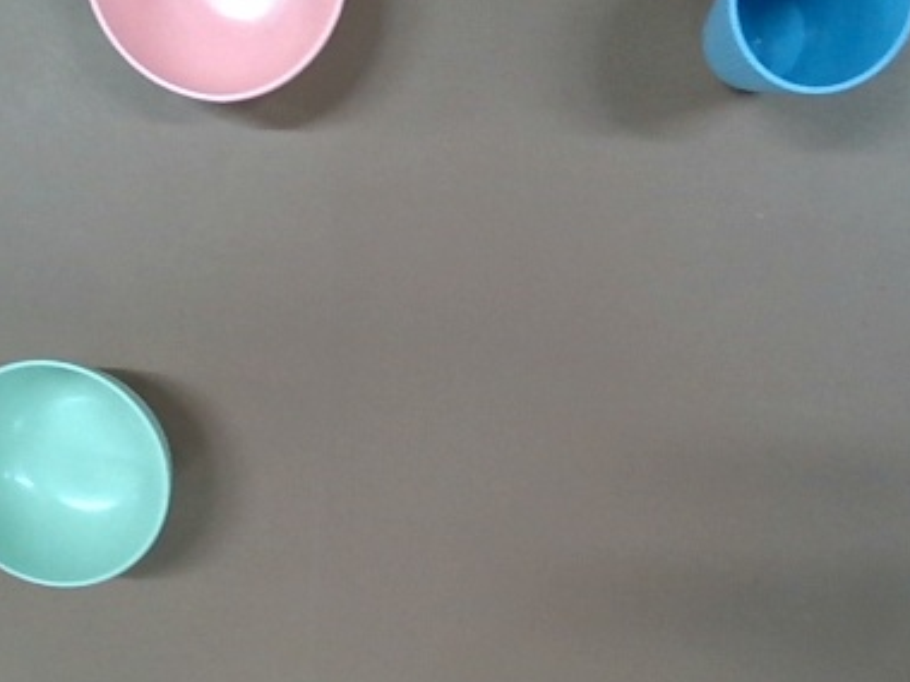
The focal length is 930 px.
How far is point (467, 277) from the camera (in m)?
0.550
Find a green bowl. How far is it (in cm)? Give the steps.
Pixel: (51, 455)
Endpoints: (54, 361), (54, 584)
Size in the image = 584 - 361 = 223 px
Actual size ≈ 13.7 cm
Depth = focal length * actual size / size in the image = 930 * 13.7 / 223 = 57.1 cm
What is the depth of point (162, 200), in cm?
54.9
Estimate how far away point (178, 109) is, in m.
0.536
